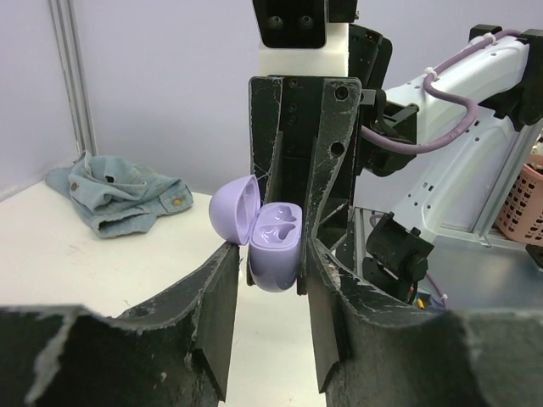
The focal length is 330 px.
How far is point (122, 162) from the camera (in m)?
0.688
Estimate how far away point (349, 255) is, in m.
0.665
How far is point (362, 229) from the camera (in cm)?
75.7
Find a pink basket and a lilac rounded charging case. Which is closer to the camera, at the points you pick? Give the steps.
Pink basket: at (519, 220), depth ≈ 74.0 cm
Lilac rounded charging case: at (270, 228), depth ≈ 15.0 cm
Comparison: 15.0 < 74.0
Closer: lilac rounded charging case
